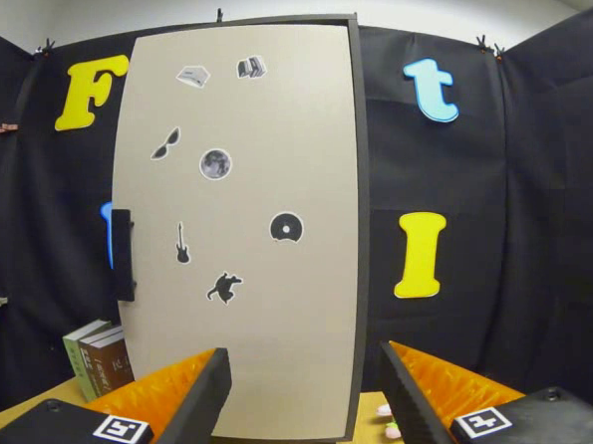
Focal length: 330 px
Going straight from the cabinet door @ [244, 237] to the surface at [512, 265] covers 207 mm.
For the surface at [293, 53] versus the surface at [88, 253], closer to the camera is the surface at [293, 53].
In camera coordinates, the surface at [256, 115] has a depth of 85 mm.
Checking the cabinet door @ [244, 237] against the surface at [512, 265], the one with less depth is the cabinet door @ [244, 237].
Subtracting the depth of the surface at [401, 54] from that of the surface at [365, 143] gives -106 mm.
